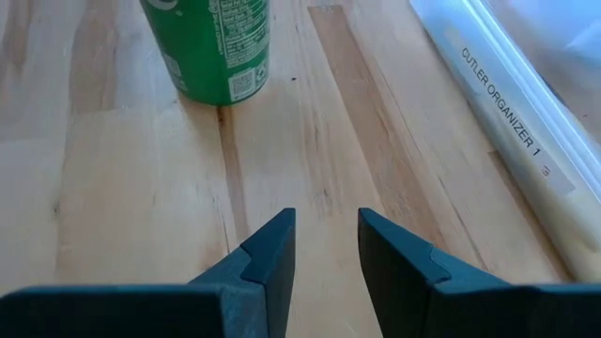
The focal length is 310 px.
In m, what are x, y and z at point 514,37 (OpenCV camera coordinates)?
(0.182, -0.113, 0.256)

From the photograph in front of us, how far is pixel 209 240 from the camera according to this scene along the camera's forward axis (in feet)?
0.53

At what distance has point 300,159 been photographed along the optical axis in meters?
0.19

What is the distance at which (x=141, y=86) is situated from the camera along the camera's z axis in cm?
20.3

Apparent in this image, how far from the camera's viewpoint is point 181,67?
167 mm

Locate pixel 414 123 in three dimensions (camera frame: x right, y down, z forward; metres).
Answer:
(0.079, -0.032, 0.211)

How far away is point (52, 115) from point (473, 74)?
10.95 inches

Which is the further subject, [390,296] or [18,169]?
[18,169]

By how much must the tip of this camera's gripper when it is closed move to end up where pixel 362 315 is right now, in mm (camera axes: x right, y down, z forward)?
(21, 56, 44)

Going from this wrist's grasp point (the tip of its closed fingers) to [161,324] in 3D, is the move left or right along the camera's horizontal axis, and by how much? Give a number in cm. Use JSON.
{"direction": "left", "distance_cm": 2.7}

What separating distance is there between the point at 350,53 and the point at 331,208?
0.13m

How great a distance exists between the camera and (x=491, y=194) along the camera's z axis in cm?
19.2

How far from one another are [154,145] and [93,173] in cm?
3.6

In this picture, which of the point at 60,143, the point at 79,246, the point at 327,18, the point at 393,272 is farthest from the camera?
the point at 327,18

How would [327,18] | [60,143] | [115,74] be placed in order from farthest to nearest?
[327,18] → [115,74] → [60,143]

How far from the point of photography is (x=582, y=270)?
6.44 inches

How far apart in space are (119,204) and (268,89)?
117mm

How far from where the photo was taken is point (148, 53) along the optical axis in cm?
21.7

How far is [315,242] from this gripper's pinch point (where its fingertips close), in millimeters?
63

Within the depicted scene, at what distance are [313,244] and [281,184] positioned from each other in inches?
1.57

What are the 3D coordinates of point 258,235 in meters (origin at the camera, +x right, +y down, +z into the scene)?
(-0.011, 0.017, 0.081)

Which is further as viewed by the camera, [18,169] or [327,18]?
[327,18]

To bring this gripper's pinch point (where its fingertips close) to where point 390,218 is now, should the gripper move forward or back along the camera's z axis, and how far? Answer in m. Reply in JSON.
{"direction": "forward", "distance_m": 0.069}

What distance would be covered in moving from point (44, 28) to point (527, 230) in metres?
0.35

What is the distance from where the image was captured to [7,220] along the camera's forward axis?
157 mm

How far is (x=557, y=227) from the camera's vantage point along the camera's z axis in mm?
172
